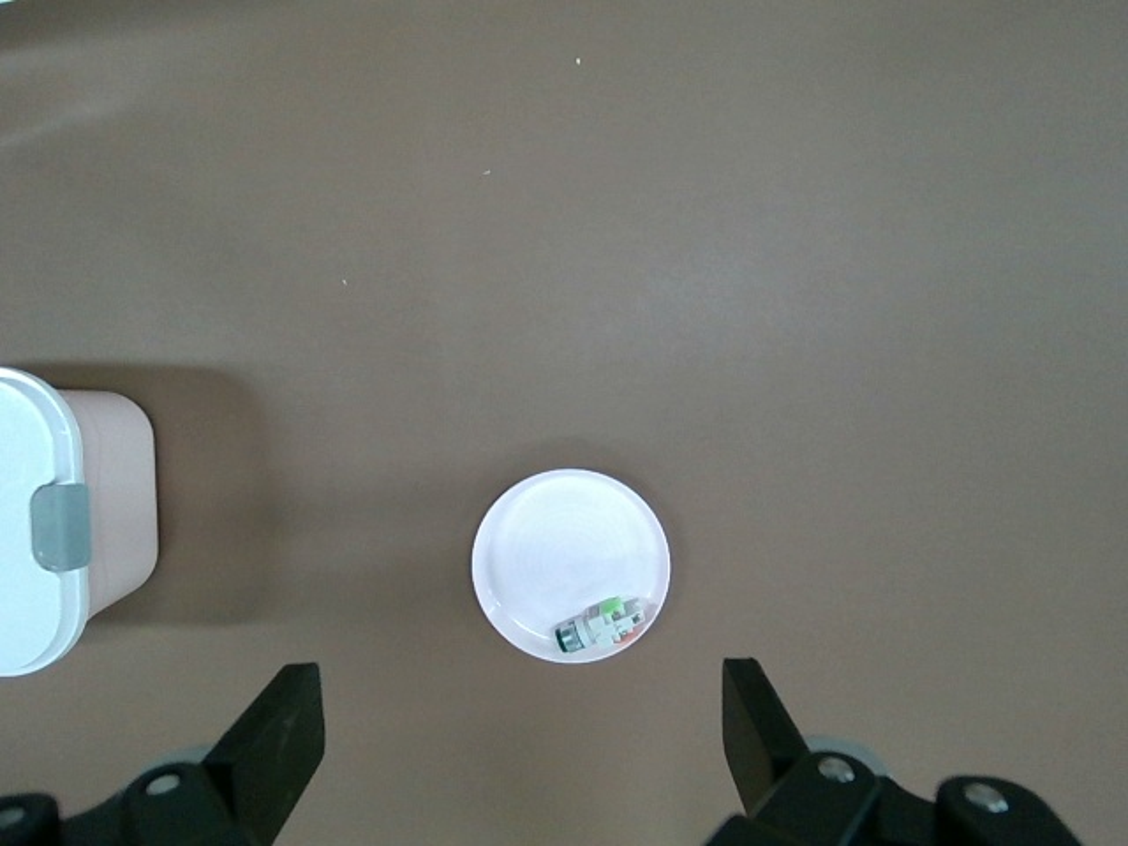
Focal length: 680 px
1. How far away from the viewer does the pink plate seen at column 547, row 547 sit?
64.5 cm.
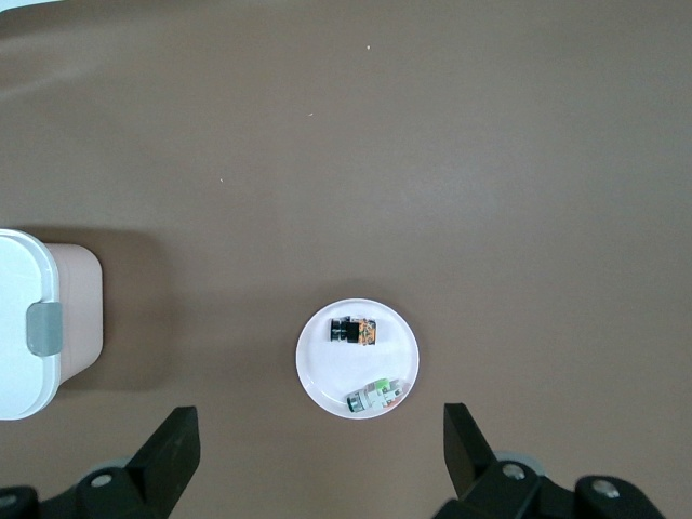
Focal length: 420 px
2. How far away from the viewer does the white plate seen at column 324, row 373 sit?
64.2 cm.
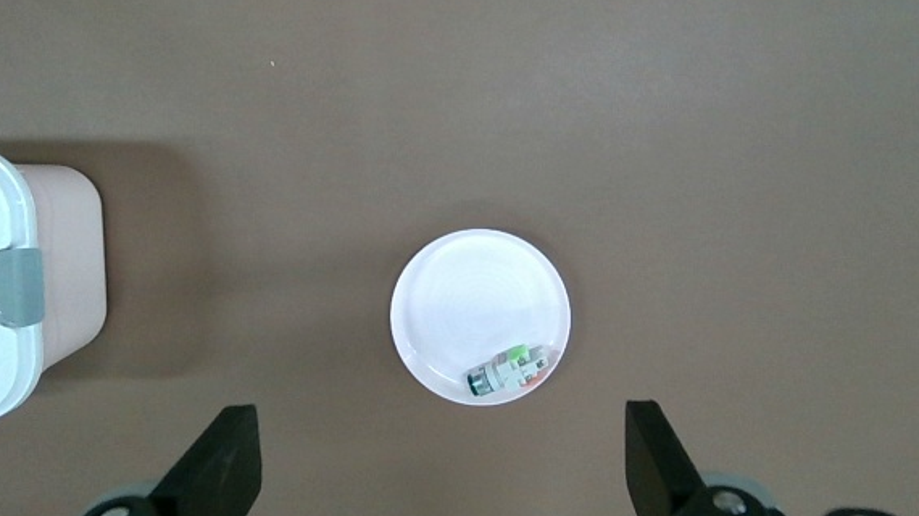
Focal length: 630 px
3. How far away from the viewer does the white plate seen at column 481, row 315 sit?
65.1 cm.
